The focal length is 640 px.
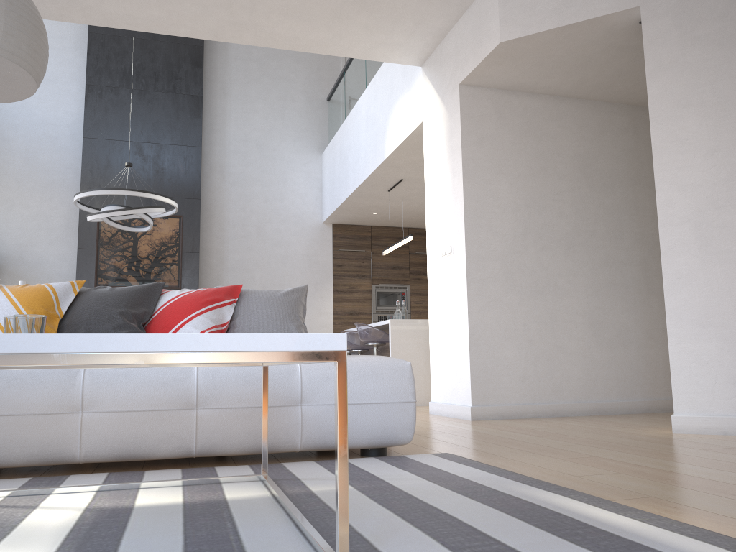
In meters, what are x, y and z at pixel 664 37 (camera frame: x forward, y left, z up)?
(3.73, -1.73, 1.40)

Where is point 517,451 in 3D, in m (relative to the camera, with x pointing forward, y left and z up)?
(2.86, -0.67, -0.78)

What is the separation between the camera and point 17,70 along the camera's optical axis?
230 cm

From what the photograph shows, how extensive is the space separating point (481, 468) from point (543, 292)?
2717 mm

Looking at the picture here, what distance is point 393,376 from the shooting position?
272 centimetres

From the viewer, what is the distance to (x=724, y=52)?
11.7 feet

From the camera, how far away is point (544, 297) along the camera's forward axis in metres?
4.79

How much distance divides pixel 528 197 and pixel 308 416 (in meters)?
2.96

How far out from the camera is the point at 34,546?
137 centimetres

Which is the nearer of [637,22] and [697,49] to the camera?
[697,49]

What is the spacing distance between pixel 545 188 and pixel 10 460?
3972mm

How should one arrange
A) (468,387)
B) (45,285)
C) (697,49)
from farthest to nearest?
1. (468,387)
2. (697,49)
3. (45,285)

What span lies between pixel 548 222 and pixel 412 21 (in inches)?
73.1

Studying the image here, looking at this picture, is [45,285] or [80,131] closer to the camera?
[45,285]

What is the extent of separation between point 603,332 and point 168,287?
5586 mm

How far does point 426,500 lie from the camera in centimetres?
177

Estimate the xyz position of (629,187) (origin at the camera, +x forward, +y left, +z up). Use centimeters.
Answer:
(516, -212, 71)

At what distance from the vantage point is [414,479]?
2101 mm

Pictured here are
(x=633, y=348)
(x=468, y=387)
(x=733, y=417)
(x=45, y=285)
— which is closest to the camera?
(x=45, y=285)

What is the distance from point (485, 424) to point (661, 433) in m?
1.09

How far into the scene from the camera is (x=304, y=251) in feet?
30.4

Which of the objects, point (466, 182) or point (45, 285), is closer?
point (45, 285)

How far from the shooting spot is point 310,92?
9625 millimetres
